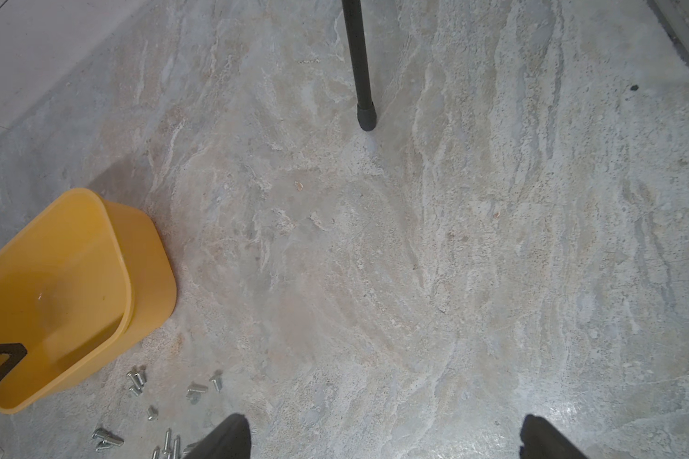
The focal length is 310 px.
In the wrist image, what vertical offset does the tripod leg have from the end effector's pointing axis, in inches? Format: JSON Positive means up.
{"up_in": 2.5}
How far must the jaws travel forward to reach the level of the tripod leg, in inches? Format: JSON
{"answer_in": 10.0}
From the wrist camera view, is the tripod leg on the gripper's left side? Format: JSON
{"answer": true}
